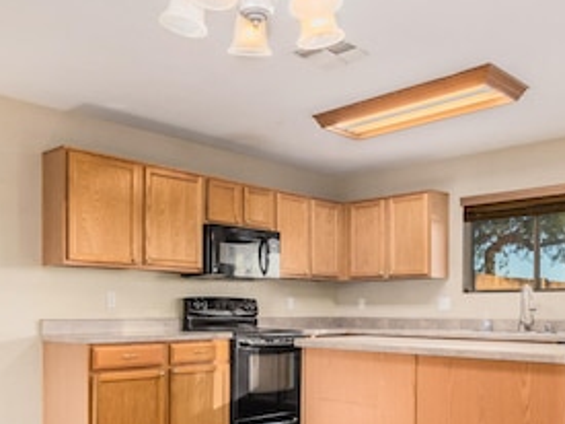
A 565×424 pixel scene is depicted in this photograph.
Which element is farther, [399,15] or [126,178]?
[126,178]

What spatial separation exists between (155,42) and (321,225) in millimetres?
2887

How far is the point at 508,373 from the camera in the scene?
2570 mm

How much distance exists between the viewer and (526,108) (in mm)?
4347

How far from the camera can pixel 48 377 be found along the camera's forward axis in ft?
13.1

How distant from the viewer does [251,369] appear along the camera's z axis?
452 cm

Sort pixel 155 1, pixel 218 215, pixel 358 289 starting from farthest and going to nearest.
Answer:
pixel 358 289 → pixel 218 215 → pixel 155 1

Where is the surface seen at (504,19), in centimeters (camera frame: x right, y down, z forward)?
(105, -89, 308)

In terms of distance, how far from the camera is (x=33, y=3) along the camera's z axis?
294 cm

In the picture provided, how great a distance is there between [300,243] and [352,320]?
3.86 ft

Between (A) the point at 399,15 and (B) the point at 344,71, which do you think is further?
(B) the point at 344,71

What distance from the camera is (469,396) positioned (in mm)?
2669

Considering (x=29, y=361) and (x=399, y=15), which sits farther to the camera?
(x=29, y=361)

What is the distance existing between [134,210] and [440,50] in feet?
7.38

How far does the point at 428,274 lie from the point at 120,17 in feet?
11.3

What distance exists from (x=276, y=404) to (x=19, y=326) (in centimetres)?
196

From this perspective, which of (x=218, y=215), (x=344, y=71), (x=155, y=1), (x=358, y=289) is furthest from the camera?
(x=358, y=289)

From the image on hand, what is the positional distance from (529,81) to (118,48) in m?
2.39

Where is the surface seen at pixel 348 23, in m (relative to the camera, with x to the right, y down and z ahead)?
(0.31, -0.88, 3.12)

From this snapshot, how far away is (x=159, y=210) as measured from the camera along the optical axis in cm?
449

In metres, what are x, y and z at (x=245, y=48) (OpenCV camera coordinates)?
(-0.13, -0.55, 2.21)

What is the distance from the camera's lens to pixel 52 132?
14.2 ft

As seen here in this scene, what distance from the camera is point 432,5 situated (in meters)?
2.94
